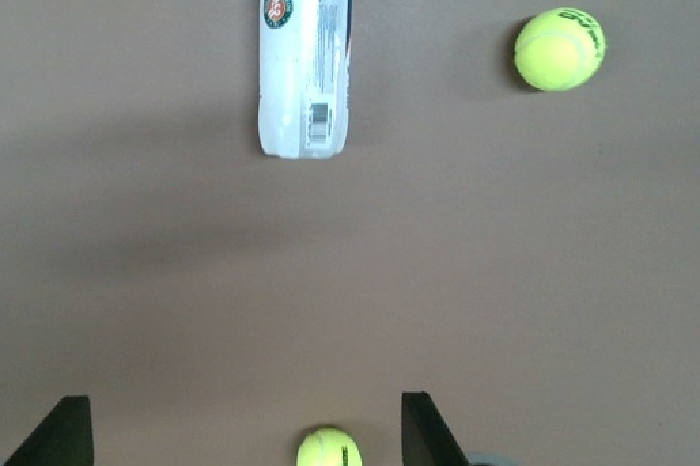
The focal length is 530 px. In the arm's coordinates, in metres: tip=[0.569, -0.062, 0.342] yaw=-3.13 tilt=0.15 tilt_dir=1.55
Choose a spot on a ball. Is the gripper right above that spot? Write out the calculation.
Ball: at (560, 45)
Spot straight below the gripper: (268, 178)
Offset right in the picture ≈ 0.230 m
Offset up in the picture ≈ 0.116 m
Picture right, in the arm's axes = (cos(yaw), sin(yaw)) = (cos(-3.13), sin(-3.13)) = (-1.000, -0.012)
Picture up, in the arm's axes = (-sin(yaw), cos(yaw)) = (0.012, -1.000)
Move = offset right × picture right + offset up × picture up = 0.230 × (-1.000, -0.012) + 0.116 × (0.012, -1.000) = (-0.229, -0.119) m
New position = tip + move = (0.569, -0.062) + (-0.229, -0.119) = (0.340, -0.181) m
Length of the move = √((-0.229)² + (-0.119)²) = 0.258 m
Lined up (within 0.02 m)? 0.258 ≥ 0.02, so no
